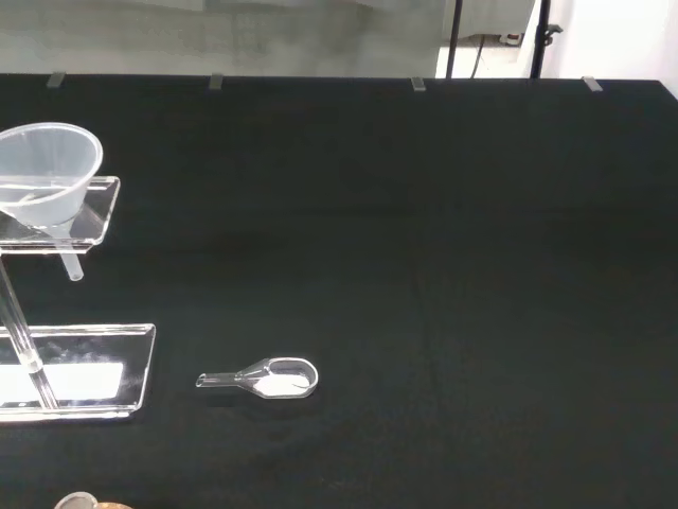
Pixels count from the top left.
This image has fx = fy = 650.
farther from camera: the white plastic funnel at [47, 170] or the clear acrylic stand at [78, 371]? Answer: clear acrylic stand
